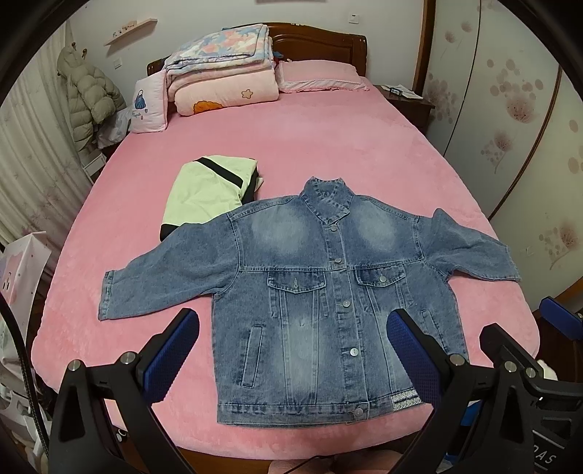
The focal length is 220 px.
> What is the distance between the camera and the faded blue denim jacket near (320, 292), in cm? Round it. Digits only.
47
> Report the depth value at the spot at (261, 177). (in cm) Round it. Digits only.
70
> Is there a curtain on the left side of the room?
Yes, a light-coloured one.
> Could you estimate how far the spot at (266, 206) is from the camera, in cm? Round it. Digits only.
59
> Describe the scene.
A bedroom is seen from above, with a garment spread out flat on a pink-covered bed. Pillows and folded bedding are at the headboard, and pale wardrobe doors with a flower pattern stand on the right. Black gripper parts show at the bottom of the view.
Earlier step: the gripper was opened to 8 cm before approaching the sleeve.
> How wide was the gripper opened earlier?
The gripper was opened to 8 cm.
> From the camera, how far is the pink plush-covered bed near (328, 146), in cm? Round it. Digits only.
81
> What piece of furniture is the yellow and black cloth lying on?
Bed
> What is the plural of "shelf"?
Shelves
